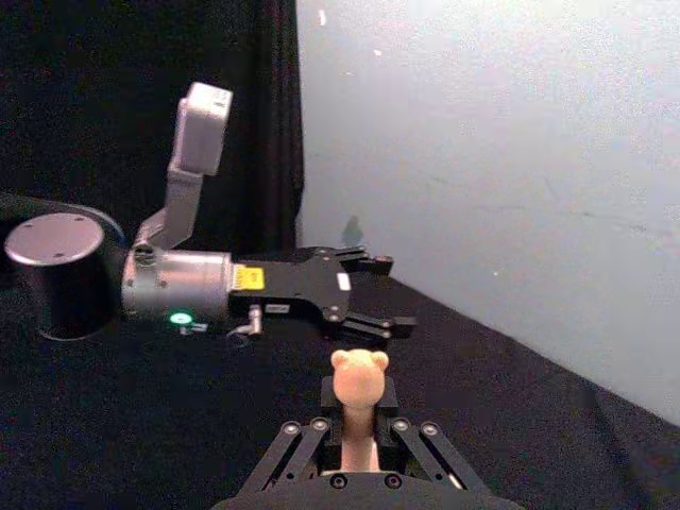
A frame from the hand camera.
Prompt: At what distance from the camera does the knob at 360,373 appear? Give it in cm. Roughly is fine. Write numbers in words.
Response: Fourteen centimetres.

Prompt: At what distance from the camera does the surface at 316,358 appear? Give it in cm. Roughly is fine. Write numbers in words.
Response: Forty-nine centimetres.

Prompt: At what distance from the camera does the surface at 510,223 appear? Give it in cm. Roughly is fine. Write numbers in words.
Response: Fifty-three centimetres.

Prompt: At what distance from the camera does the surface at 298,353 appear? Give it in cm. Roughly is fine. Write numbers in words.
Response: Fifty centimetres.

Prompt: At what distance from the camera does the surface at 668,393 appear? Give it in cm. Roughly is fine. Write numbers in words.
Response: Forty-one centimetres.

